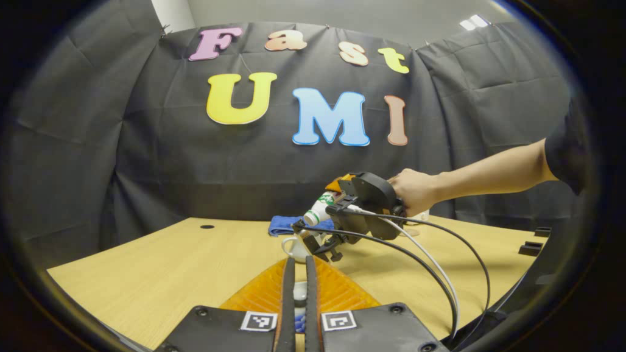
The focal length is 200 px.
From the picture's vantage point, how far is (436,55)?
3.105ft

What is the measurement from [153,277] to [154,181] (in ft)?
2.188

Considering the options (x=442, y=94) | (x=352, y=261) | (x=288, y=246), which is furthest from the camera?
(x=442, y=94)

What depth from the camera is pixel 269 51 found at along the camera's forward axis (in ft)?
2.817

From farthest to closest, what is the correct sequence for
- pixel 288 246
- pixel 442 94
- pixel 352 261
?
pixel 442 94 → pixel 288 246 → pixel 352 261

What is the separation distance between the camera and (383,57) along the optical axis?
0.992 m

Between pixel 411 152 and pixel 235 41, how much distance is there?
125.5 centimetres

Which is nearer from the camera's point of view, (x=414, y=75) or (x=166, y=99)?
(x=166, y=99)

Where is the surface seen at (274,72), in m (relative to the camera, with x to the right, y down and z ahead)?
(-0.183, -0.603, 0.849)

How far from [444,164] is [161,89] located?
1.618 meters

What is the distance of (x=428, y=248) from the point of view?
1.407 feet

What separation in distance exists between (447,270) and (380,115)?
866mm

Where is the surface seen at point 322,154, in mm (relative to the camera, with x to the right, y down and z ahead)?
(43, -108, 854)

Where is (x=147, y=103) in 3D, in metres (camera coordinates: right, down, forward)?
(-0.853, -0.435, 0.672)

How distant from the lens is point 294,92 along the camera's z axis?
85.5 cm

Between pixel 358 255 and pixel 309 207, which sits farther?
pixel 309 207

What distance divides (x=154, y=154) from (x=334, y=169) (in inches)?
33.94

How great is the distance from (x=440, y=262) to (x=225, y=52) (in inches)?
53.78

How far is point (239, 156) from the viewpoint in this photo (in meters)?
0.786

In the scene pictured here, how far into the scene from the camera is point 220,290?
247 mm

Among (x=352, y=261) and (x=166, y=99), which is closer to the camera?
(x=352, y=261)

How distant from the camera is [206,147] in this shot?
0.756 metres

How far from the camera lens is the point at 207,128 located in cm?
76.1
